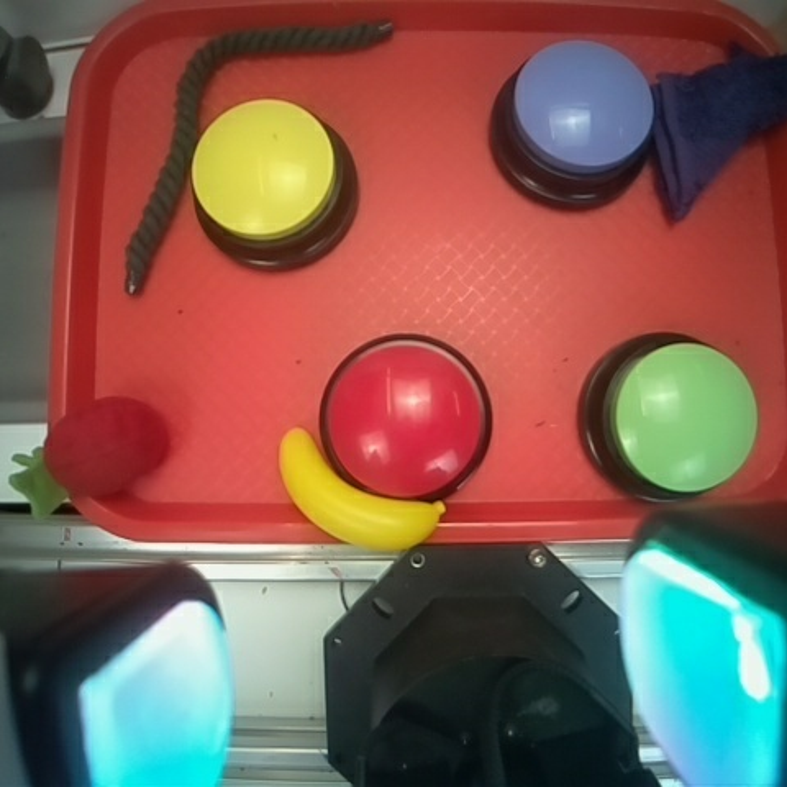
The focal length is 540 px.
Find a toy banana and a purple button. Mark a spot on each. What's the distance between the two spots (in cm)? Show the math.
Toy banana: pixel (353, 502), depth ~ 25.1 cm
Purple button: pixel (584, 107), depth ~ 25.7 cm
Difference in the image plane ~ 22.0 cm
Depth difference = 25.7 - 25.1 = 0.6 cm
Total distance = sqrt(difference in the image plane**2 + depth difference**2) = sqrt(22.0**2 + 0.6**2) = 22.0 cm
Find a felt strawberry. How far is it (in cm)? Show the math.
Pixel: (100, 448)
Opposite edges: (63, 416), (114, 493)
Apparent span = sqrt((114 - 63)**2 + (493 - 416)**2) = 92 px
True span ~ 4.3 cm
Depth = focal length * true span / apparent span = 540 * 4.3 / 92 = 25.2 cm
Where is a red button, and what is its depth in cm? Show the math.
Pixel: (407, 413)
Opposite edges: (322, 410), (489, 424)
Apparent span = sqrt((489 - 322)**2 + (424 - 410)**2) = 168 px
True span ~ 7.8 cm
Depth = focal length * true span / apparent span = 540 * 7.8 / 168 = 25.1 cm
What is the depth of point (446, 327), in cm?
28.5
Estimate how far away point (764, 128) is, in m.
0.278
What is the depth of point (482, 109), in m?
0.294
